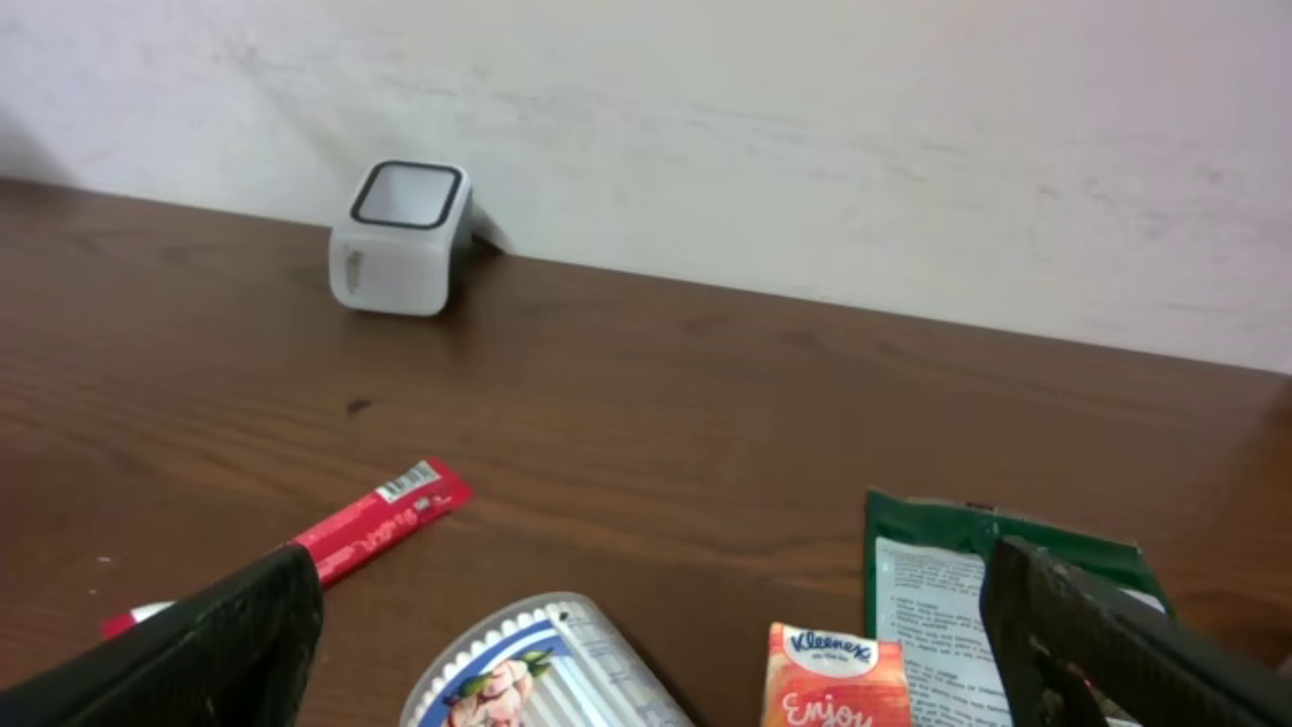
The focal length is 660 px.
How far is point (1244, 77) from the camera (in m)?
0.492
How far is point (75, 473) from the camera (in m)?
0.327
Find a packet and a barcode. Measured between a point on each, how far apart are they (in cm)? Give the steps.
Packet: pixel (836, 675), depth ≈ 23.8 cm
Barcode: pixel (418, 475), depth ≈ 33.8 cm
Gap in the image plane ≈ 19.4 cm
Depth gap = 33.8 − 23.8 = 10.0 cm
Total distance = √(gap in the image plane² + depth gap²) = √(19.4² + 10.0²) = 21.8 cm
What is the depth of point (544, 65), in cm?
54.7
